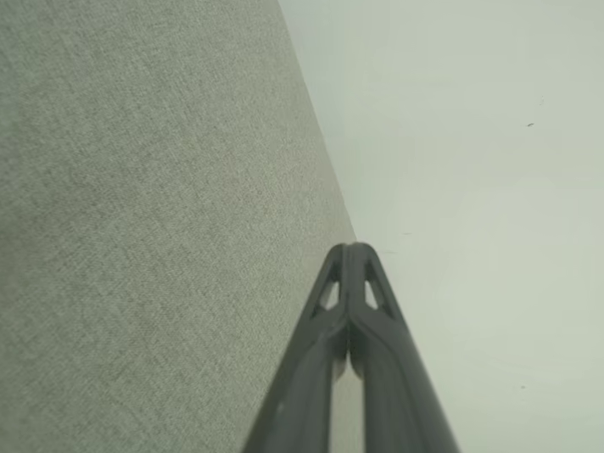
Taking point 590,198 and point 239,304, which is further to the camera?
point 590,198

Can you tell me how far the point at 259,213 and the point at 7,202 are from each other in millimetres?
125

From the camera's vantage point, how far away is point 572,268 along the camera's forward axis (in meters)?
0.56

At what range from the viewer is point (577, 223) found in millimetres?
523

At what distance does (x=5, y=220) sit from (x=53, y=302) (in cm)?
2.7

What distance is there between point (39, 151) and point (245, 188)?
0.341 feet

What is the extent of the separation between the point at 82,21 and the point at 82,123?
0.04 meters

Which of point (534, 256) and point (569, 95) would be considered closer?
point (569, 95)

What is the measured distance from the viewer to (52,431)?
12.5cm

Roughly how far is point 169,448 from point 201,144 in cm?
12.5

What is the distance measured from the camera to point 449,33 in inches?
17.96

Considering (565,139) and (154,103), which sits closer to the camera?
(154,103)

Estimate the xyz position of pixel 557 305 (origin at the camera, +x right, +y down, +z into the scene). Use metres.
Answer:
(0.385, 0.121, 0.589)

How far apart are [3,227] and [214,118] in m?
0.10

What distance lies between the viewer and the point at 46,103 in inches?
5.12

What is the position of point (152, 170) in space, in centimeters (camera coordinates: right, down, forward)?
(-5.7, -2.2, 16.4)

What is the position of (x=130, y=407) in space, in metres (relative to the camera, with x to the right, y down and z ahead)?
(-0.059, 0.062, 0.148)

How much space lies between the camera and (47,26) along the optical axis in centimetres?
13.1

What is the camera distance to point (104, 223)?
0.477 ft

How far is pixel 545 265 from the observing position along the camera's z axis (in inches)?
22.23

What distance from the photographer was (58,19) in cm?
13.5

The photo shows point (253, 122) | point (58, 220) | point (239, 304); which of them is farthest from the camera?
point (253, 122)

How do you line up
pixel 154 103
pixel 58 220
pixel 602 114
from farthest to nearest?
1. pixel 602 114
2. pixel 154 103
3. pixel 58 220
